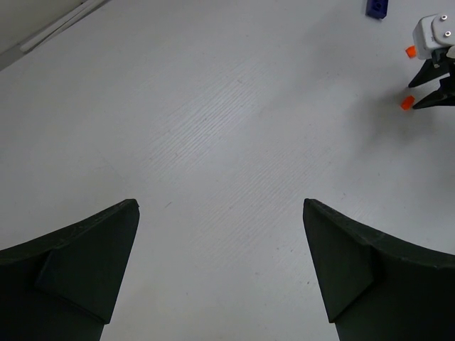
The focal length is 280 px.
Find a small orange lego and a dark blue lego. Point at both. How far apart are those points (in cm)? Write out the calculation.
Small orange lego: at (407, 104), depth ≈ 45.5 cm
Dark blue lego: at (379, 13), depth ≈ 46.3 cm
Offset in the image plane ≈ 16.0 cm
Depth offset = 46.3 − 45.5 = 0.8 cm
Distance = √(offset in the image plane² + depth offset²) = √(16.0² + 0.8²) = 16.0 cm
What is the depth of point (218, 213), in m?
0.371
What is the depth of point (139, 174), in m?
0.362
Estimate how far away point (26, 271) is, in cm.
7.0
